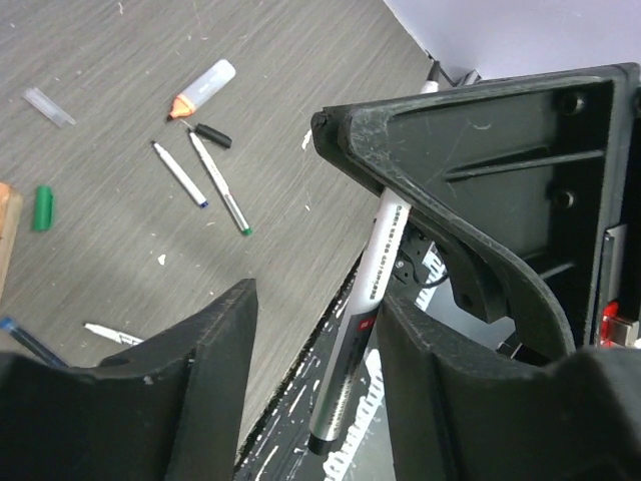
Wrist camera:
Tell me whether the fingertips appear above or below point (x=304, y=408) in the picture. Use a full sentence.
The fingertips appear above point (x=304, y=408) in the picture.
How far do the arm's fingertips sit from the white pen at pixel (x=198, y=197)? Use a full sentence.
Measured at the fingertips, my distance to the white pen at pixel (x=198, y=197) is 31 cm.
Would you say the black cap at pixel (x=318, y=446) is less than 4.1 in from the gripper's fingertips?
Yes.
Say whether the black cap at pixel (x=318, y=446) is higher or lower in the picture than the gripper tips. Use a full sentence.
In the picture, the black cap at pixel (x=318, y=446) appears lower than the gripper tips.
